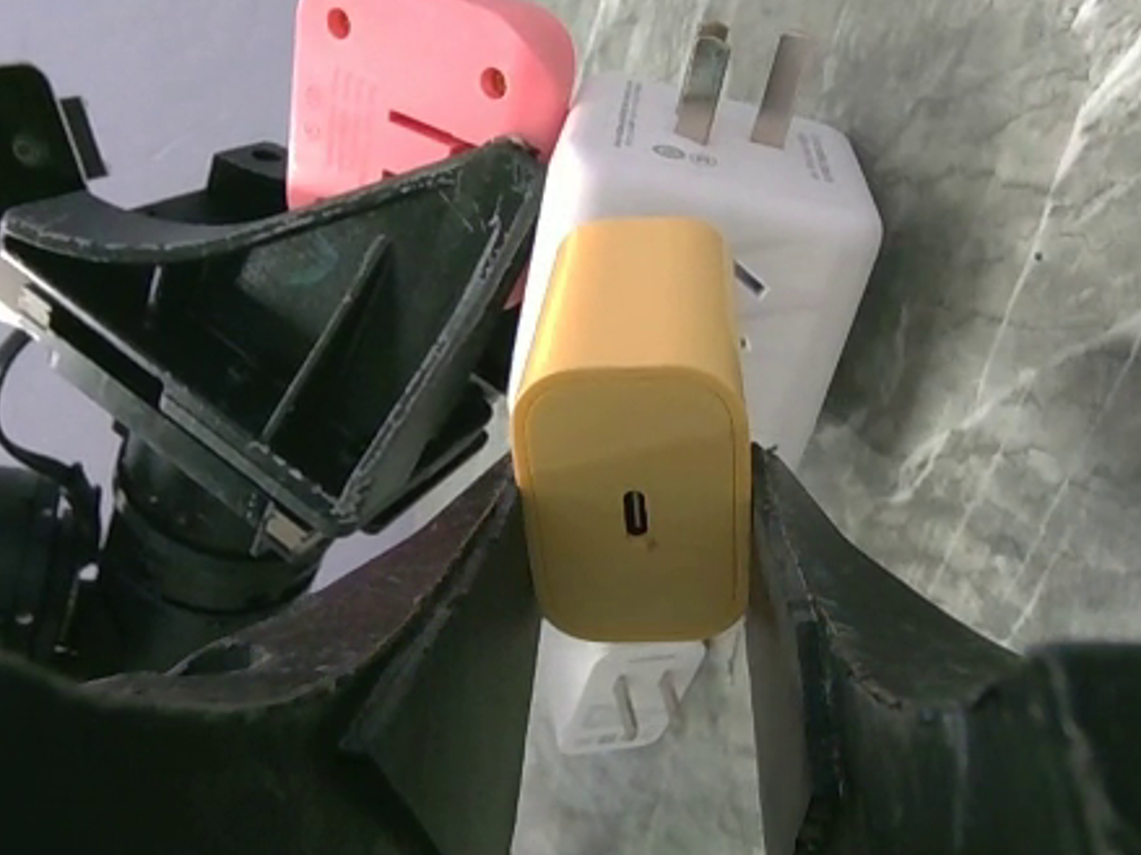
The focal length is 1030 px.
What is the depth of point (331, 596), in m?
0.09
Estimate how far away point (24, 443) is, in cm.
67.7
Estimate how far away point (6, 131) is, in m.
0.25
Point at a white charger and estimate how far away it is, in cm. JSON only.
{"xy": [645, 149], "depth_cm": 17.3}
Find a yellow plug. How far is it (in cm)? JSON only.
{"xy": [627, 417], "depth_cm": 11.7}
